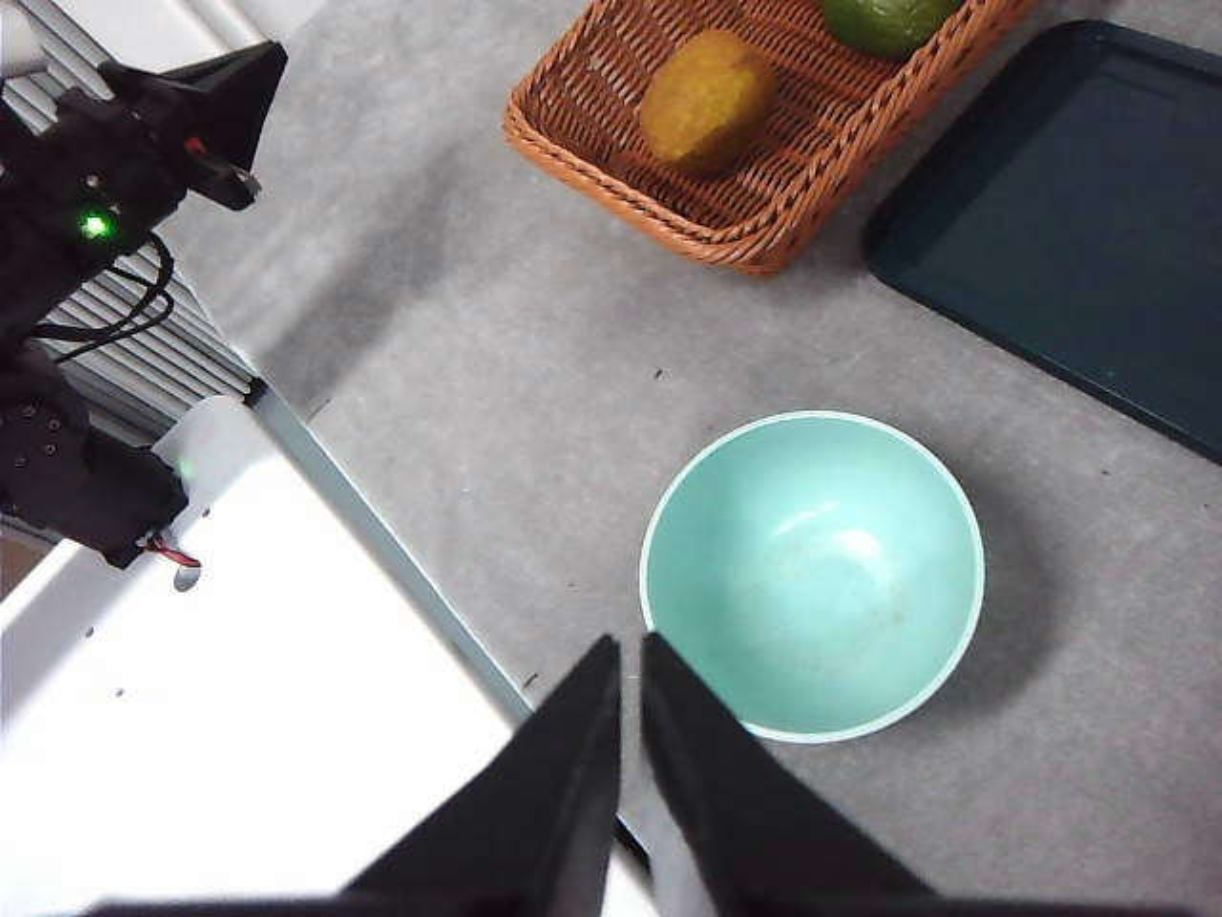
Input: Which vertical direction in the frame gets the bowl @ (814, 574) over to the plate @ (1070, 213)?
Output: up
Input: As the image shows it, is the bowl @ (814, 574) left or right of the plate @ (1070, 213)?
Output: left
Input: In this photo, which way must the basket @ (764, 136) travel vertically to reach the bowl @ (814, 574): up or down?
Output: down
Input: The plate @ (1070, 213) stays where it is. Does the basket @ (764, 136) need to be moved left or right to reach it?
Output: right
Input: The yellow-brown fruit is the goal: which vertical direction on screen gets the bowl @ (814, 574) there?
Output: up
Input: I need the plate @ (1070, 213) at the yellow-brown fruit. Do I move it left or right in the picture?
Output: left
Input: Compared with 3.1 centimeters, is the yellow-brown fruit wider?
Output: Yes.
